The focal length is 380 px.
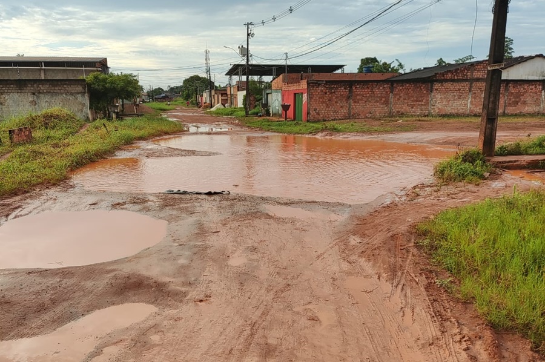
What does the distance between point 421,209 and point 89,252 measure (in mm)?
5501

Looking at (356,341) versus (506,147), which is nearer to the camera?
(356,341)

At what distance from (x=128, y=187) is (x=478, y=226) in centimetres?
745

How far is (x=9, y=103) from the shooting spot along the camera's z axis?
2362 cm

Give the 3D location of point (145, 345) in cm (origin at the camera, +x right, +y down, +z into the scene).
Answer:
(-106, 137, 318)

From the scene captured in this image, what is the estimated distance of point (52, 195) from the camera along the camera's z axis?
329 inches

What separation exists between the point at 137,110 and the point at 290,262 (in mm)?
41895

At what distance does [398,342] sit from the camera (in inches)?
127

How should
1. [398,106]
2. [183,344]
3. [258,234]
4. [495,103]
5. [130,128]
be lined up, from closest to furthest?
[183,344], [258,234], [495,103], [130,128], [398,106]

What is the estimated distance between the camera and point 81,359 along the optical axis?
3033 mm

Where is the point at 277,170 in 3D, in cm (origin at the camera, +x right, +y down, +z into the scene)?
(13, -31, 1127)

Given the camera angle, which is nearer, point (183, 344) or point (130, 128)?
point (183, 344)

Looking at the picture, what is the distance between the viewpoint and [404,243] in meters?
5.30

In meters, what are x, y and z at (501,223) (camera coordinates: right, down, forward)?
(2.95, 0.55, 4.93)

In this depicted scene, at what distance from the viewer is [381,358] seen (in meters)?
3.05

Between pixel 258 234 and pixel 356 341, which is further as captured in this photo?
pixel 258 234

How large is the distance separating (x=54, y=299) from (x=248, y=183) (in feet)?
19.4

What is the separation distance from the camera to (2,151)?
518 inches

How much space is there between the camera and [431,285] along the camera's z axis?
4113 mm

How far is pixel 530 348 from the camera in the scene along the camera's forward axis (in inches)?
117

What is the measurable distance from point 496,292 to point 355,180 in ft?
20.8

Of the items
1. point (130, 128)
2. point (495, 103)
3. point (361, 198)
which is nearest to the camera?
point (361, 198)

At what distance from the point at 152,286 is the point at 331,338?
2051 mm
